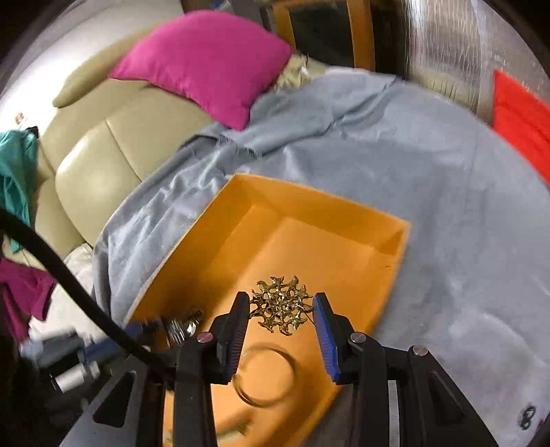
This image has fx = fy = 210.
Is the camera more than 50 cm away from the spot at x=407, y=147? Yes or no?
no
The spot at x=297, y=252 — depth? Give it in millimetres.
234 mm
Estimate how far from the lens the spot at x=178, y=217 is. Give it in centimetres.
32.3 cm
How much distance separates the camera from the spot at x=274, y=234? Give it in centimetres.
25.5 cm
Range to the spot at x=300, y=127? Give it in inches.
15.4 in
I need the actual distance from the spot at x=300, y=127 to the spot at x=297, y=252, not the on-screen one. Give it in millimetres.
295 mm
